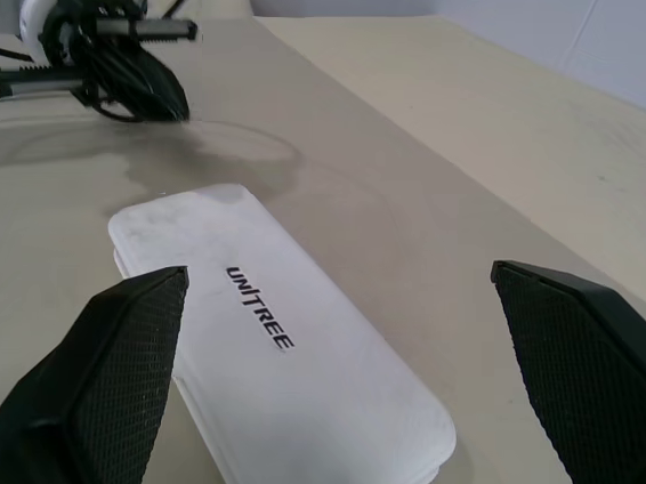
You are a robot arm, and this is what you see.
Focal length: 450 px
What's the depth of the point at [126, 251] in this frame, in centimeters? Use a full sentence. The camera sees the point at [126, 251] at a depth of 23.5 centimetres.
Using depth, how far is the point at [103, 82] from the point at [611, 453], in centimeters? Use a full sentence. The actual distance between the point at [103, 82] and the point at [611, 453] is close to 28.0 centimetres.
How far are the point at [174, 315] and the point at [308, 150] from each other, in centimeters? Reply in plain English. Straight-line distance, the point at [174, 315] to the point at [308, 150]: 32.5 centimetres.
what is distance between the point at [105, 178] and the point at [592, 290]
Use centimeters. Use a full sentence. The point at [105, 178] and the point at [592, 290] are 32.9 centimetres apart.
